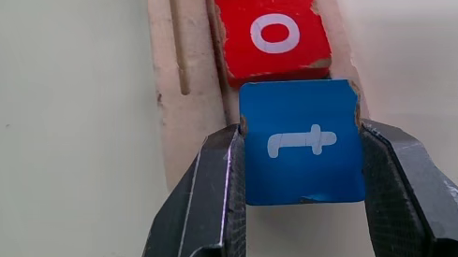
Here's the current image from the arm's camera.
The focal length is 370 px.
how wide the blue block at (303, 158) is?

29 mm

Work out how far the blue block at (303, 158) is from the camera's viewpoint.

93 mm

